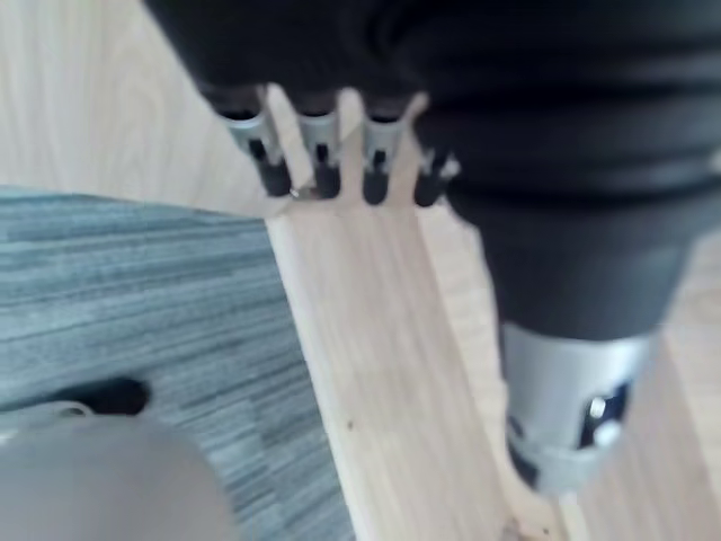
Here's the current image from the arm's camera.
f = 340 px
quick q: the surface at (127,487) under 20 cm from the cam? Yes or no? Yes.
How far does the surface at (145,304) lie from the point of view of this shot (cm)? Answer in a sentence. The camera sees the surface at (145,304) at a depth of 52.9 cm.
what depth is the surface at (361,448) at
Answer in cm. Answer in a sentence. Relative to the camera, the surface at (361,448) sits at a depth of 60.5 cm.
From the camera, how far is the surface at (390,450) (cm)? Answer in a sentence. Along the camera's viewing axis, the surface at (390,450) is 63.5 cm out.
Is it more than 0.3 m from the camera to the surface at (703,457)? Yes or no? Yes.
